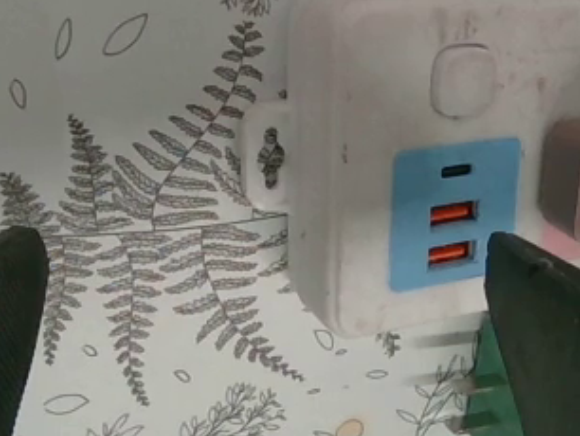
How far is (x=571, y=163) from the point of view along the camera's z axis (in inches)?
6.70

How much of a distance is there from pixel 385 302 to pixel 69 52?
0.091m

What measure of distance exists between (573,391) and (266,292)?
99 millimetres

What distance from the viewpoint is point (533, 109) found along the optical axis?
6.72 inches

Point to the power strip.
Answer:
[378, 131]

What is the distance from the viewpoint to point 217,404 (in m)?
0.204

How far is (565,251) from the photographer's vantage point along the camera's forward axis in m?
0.189

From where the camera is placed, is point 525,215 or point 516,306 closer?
point 516,306

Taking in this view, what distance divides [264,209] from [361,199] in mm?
30

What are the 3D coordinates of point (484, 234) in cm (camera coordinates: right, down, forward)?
(4.6, 0.3, 17.8)

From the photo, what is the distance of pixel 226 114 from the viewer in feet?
0.577

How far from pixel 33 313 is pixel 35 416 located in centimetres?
5.6

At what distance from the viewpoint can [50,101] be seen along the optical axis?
16.0cm

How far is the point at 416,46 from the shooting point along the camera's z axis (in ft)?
0.504

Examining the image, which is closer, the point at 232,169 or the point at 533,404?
the point at 533,404

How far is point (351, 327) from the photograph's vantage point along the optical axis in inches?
6.80

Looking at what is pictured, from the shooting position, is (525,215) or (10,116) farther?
(525,215)

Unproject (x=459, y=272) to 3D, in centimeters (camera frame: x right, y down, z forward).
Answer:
(4.0, 1.2, 17.9)
